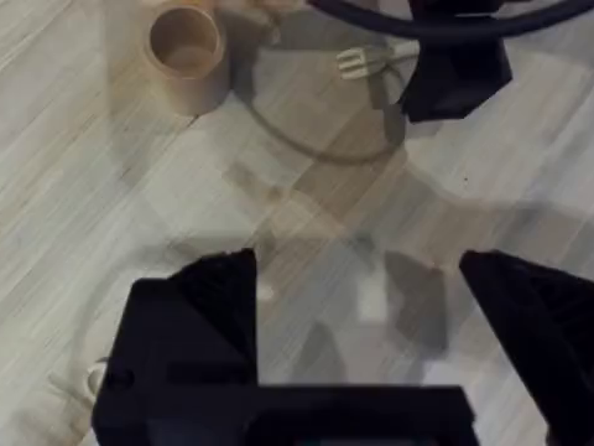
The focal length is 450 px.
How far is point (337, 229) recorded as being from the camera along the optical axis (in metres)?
0.339

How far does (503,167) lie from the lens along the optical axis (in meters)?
0.365

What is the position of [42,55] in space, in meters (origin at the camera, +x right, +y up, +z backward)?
(-0.197, 0.130, -0.335)

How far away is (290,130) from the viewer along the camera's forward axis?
1.143ft

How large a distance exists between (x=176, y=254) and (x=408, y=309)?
0.174 meters

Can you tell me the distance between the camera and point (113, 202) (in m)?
0.322

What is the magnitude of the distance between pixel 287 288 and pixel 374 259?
0.068 m

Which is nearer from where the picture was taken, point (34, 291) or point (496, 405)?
point (34, 291)

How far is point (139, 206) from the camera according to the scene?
0.324m

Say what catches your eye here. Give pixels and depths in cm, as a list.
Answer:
- tan cylindrical container (186,53): 33.1 cm

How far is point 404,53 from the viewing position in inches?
14.51

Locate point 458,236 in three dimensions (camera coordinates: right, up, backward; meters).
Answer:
(0.120, -0.010, -0.350)

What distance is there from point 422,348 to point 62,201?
28.3 centimetres

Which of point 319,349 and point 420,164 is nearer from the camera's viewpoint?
point 319,349

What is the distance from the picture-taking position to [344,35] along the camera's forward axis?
14.50 inches

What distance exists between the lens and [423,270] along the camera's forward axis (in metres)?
0.342

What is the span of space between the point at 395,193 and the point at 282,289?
11.2 centimetres
